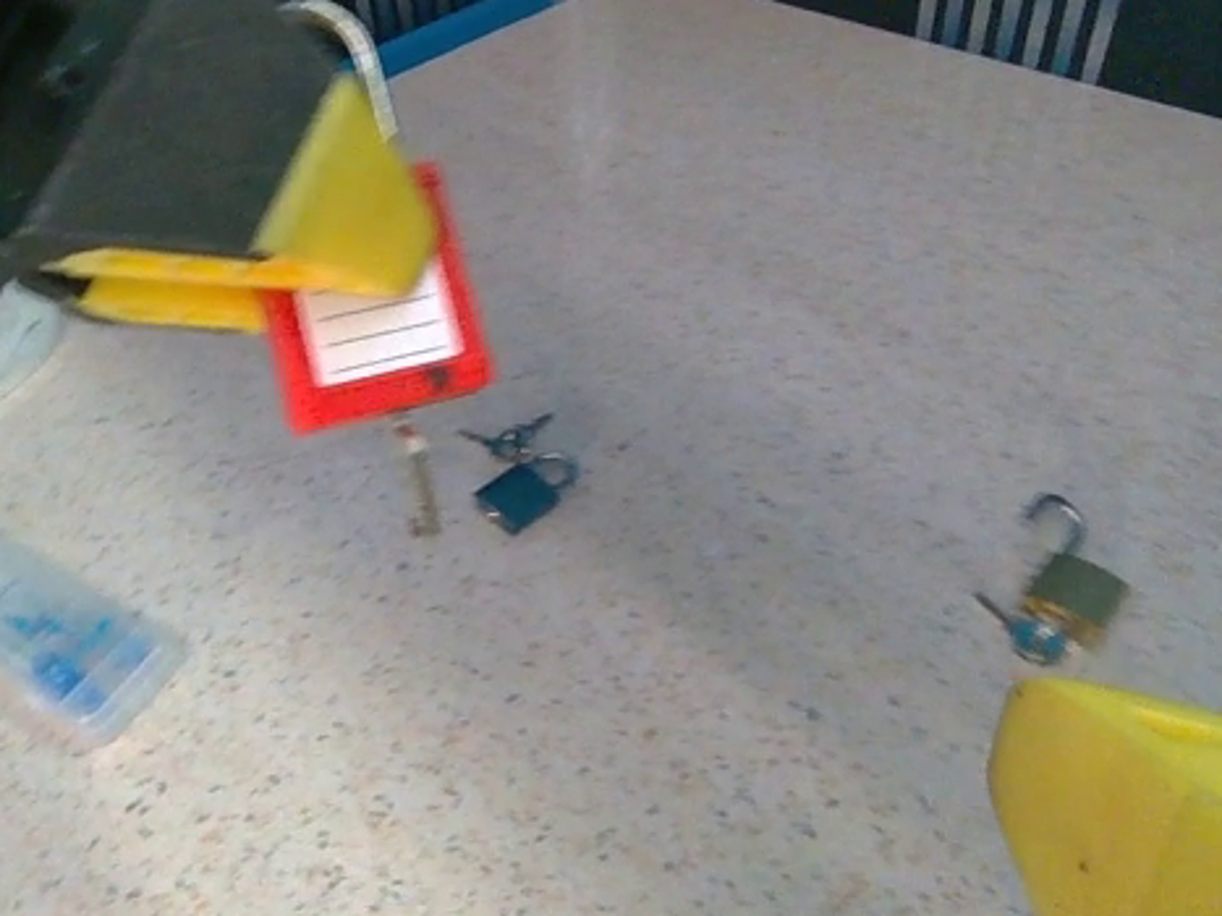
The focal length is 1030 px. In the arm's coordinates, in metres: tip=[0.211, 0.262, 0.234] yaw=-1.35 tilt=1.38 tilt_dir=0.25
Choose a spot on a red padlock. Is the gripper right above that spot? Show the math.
Red padlock: pixel (375, 328)
Going straight down, the gripper lands: below the picture
Offset right in the picture ≈ -0.020 m
Offset up in the picture ≈ 0.101 m
Picture right, in the arm's axes = (cos(yaw), sin(yaw)) = (cos(-1.35), sin(-1.35)) = (0.219, -0.976)
Picture up, in the arm's axes = (-sin(yaw), cos(yaw)) = (0.976, 0.219)
Move = offset right * picture right + offset up * picture up = -0.020 * (0.219, -0.976) + 0.101 * (0.976, 0.219) = (0.094, 0.042) m
Goal = tip + move = (0.211, 0.262) + (0.094, 0.042) = (0.305, 0.304) m
Length of the move = sqrt(0.094^2 + 0.042^2) = 0.103 m
Lined up (within 0.02 m)? 0.103 >= 0.02, so no
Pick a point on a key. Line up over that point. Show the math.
Key: pixel (508, 438)
Going straight down, the gripper lands: below the picture
Offset right in the picture ≈ -0.010 m
Offset up in the picture ≈ 0.274 m
Picture right, in the arm's axes = (cos(yaw), sin(yaw)) = (cos(-1.35), sin(-1.35)) = (0.219, -0.976)
Picture up, in the arm's axes = (-sin(yaw), cos(yaw)) = (0.976, 0.219)
Move = offset right * picture right + offset up * picture up = -0.010 * (0.219, -0.976) + 0.274 * (0.976, 0.219) = (0.265, 0.070) m
Goal = tip + move = (0.211, 0.262) + (0.265, 0.070) = (0.476, 0.332) m
Length of the move = sqrt(0.265^2 + 0.070^2) = 0.274 m
Lined up before the move (within 0.02 m)? 0.274 >= 0.02, so no
